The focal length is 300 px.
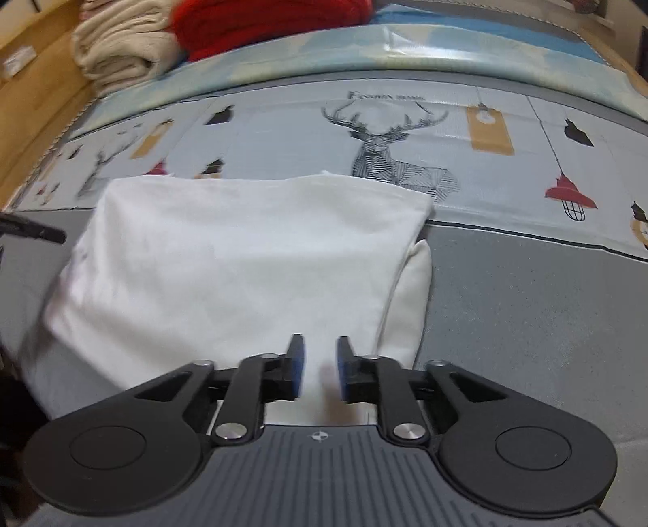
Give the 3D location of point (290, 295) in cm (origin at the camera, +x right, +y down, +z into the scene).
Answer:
(-2.5, 1.8, 24.1)

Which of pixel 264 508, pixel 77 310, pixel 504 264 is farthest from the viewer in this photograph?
pixel 77 310

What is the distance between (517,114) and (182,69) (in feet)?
3.099

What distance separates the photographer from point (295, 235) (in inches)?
11.03

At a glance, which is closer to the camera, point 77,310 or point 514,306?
point 514,306

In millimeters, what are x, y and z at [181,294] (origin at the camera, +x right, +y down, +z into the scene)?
(-131, 21, 263)

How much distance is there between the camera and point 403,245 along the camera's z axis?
0.242 metres

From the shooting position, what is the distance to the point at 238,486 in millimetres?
42

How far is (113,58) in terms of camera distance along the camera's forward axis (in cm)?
71.8

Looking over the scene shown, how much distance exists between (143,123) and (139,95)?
295mm

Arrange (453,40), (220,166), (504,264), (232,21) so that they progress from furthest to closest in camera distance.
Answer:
(232,21), (453,40), (220,166), (504,264)

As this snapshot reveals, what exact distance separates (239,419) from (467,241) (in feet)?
0.874

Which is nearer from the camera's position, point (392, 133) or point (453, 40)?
point (392, 133)

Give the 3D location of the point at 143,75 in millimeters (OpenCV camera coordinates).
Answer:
(-630, -695, 764)

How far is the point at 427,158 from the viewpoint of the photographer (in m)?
0.331

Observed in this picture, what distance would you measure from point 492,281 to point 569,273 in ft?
0.302

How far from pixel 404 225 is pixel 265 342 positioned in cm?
15.4

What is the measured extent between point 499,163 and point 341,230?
0.731 feet

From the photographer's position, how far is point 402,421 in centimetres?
6.1

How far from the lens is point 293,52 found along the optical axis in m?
0.579

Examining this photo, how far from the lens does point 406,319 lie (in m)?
0.216

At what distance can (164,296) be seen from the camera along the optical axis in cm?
26.7

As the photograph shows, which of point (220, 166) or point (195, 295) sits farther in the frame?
point (220, 166)
